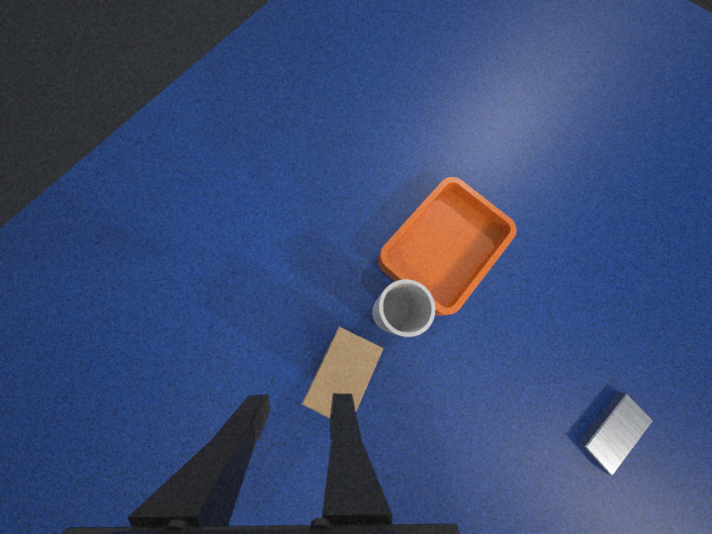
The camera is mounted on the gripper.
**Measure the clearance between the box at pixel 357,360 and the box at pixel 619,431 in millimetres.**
~191 mm.

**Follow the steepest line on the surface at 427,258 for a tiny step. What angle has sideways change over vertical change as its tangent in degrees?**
~90°.

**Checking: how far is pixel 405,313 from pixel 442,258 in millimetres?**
~63 mm.

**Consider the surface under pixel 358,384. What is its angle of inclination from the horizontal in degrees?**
~0°.

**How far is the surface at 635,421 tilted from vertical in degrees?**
~90°.

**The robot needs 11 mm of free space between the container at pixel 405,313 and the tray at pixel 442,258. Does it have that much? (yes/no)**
No.

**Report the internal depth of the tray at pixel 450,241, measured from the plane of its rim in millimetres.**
~13 mm.

